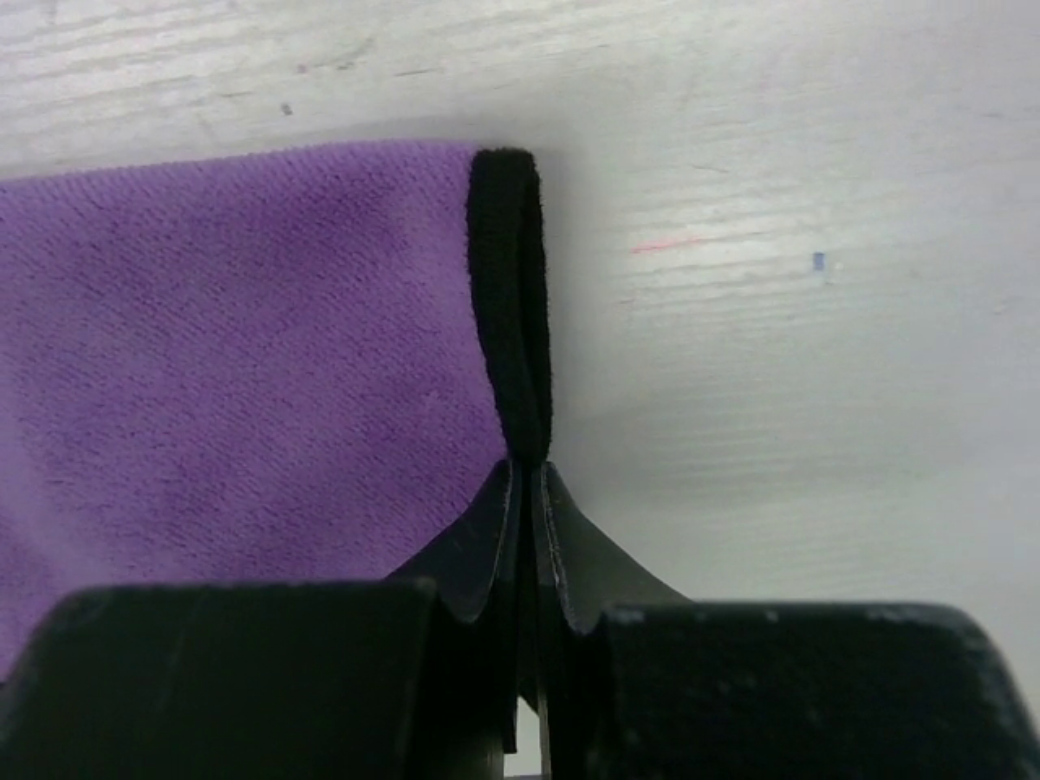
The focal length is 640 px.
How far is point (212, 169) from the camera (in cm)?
12.6
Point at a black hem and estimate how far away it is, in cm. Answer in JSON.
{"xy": [507, 278], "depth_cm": 12.5}
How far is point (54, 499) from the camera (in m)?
0.157
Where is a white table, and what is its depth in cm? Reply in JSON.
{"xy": [782, 246], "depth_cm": 13.4}
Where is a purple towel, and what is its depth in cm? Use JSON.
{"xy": [246, 325], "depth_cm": 13.9}
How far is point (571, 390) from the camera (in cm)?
15.0
